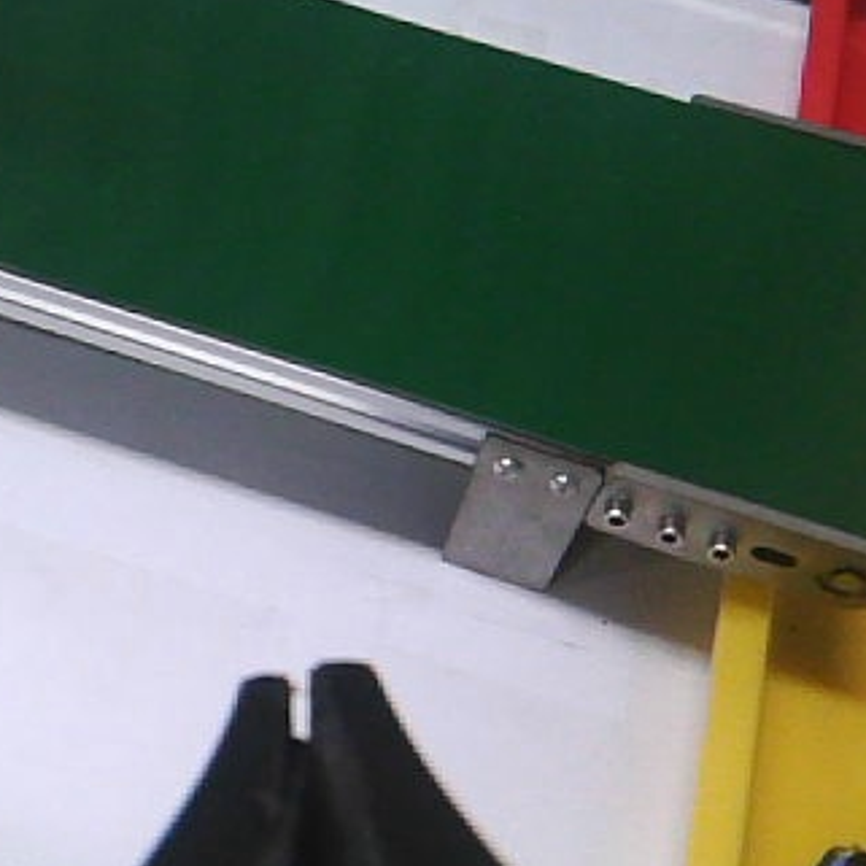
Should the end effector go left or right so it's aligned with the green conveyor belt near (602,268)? Right
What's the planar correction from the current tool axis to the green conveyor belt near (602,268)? 8.5 cm right / 2.7 cm down
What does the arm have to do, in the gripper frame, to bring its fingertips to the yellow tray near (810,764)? 14.2 cm right / 15.7 cm down / 22.4 cm forward
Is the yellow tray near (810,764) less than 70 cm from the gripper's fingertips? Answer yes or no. Yes
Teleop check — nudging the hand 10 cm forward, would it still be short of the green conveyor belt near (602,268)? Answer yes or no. Yes
